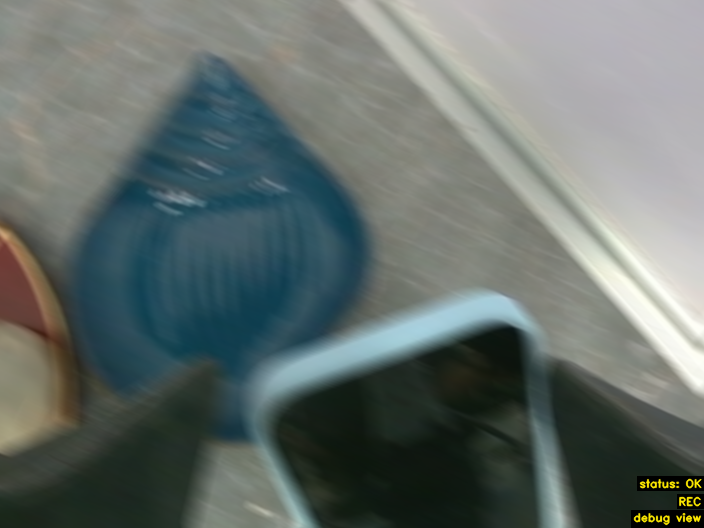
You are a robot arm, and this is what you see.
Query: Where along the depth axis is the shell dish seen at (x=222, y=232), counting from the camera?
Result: 326 mm
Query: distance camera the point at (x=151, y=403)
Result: 111 mm
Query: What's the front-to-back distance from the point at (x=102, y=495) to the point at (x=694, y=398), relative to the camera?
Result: 223 mm
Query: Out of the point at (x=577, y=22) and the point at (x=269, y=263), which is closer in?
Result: the point at (x=577, y=22)
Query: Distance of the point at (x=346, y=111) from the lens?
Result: 361 mm
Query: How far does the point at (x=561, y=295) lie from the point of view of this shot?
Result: 329 mm
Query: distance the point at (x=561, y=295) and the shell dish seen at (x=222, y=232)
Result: 199 mm
